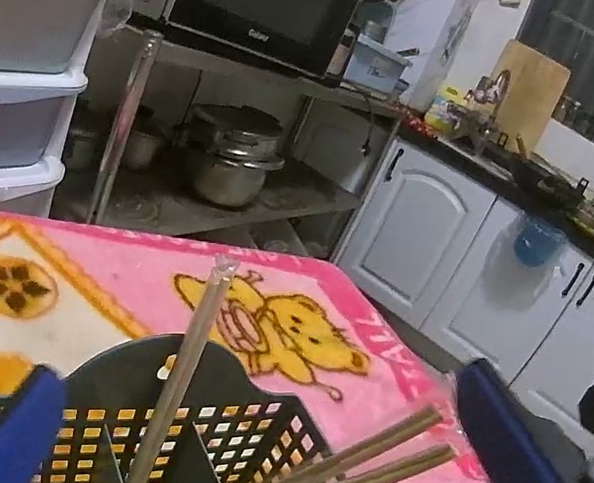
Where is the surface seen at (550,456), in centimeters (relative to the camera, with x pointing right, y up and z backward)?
(4.3, -3.5, -6.8)

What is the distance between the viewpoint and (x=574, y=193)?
1547mm

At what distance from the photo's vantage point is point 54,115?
2.246 ft

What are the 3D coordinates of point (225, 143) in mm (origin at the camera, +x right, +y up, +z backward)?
(-158, 217, -1065)

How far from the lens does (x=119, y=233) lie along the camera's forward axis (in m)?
0.575

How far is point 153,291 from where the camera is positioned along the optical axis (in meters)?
0.506

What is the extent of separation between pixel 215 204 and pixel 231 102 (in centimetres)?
50.5

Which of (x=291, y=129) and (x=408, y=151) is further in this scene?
(x=291, y=129)

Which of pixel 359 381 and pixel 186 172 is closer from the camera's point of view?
pixel 359 381

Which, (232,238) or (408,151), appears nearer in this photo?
(232,238)

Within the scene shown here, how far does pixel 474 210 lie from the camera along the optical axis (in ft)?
5.280

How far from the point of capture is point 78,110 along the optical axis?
1.006m

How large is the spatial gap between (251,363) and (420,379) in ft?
0.749

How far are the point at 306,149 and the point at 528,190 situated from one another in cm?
85.4

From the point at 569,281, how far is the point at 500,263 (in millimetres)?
256

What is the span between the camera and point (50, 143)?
72.3 cm

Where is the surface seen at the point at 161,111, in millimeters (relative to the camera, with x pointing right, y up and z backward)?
(-367, 356, -1265)

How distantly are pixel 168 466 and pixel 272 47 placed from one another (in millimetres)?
789

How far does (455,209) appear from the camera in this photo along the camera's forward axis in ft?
5.376

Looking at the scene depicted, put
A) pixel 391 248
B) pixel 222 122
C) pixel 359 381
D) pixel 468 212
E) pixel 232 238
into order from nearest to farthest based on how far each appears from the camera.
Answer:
pixel 359 381 → pixel 222 122 → pixel 232 238 → pixel 468 212 → pixel 391 248

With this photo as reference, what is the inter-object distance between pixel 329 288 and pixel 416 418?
1.575 feet

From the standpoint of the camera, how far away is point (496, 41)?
6.467 ft

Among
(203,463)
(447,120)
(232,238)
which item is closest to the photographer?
(203,463)
